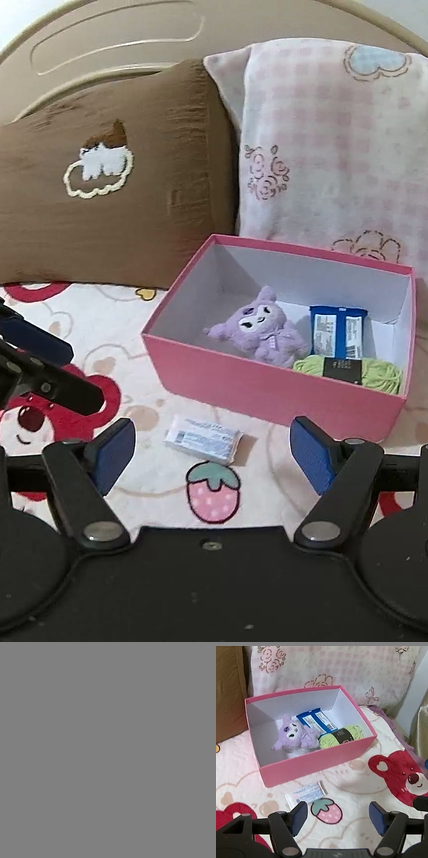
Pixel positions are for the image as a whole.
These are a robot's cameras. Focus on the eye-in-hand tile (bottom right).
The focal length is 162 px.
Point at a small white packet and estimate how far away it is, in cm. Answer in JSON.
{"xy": [306, 794], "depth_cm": 36.0}
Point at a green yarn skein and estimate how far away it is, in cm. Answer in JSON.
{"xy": [341, 735], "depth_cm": 40.1}
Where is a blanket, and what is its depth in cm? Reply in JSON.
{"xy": [216, 785], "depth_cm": 31.4}
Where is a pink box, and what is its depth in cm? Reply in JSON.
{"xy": [313, 766], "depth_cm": 36.9}
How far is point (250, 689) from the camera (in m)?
0.356
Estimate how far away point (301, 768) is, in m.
0.347
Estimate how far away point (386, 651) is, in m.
0.408
